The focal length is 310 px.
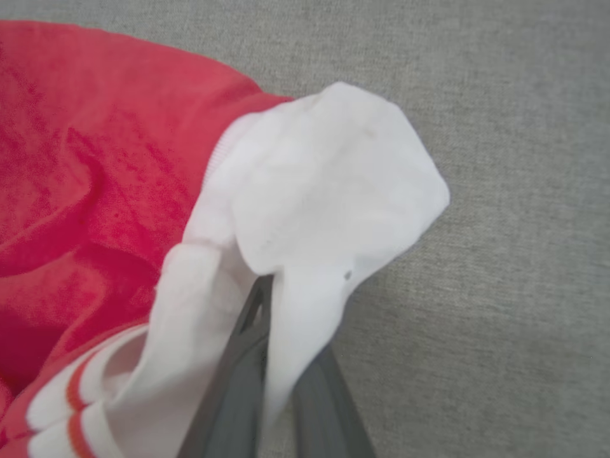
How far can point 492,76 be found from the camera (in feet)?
0.441

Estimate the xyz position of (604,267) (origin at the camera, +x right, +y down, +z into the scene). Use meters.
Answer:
(0.106, 0.014, 0.120)

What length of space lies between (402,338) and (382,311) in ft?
0.038

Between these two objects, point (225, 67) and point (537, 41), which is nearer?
point (225, 67)

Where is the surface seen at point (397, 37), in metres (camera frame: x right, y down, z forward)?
(0.040, -0.083, 0.141)

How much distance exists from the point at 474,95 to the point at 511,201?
45 mm

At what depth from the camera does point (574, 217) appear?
4.83 inches

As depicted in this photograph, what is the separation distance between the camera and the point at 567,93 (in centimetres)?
13.2

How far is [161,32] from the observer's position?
0.488 ft

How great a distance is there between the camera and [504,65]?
0.444 feet

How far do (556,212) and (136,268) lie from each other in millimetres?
158

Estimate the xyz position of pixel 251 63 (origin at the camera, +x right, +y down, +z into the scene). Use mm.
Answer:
(-24, -75, 141)

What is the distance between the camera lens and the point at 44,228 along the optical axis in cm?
11.0

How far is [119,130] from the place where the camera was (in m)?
0.109

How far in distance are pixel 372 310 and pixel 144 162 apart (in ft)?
0.327

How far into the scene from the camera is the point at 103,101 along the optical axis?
0.362 ft

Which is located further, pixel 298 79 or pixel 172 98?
pixel 298 79

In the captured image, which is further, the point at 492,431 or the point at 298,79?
the point at 298,79

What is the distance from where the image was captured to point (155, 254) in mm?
117

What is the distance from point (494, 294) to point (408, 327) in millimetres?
32

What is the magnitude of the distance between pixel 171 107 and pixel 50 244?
0.072 m
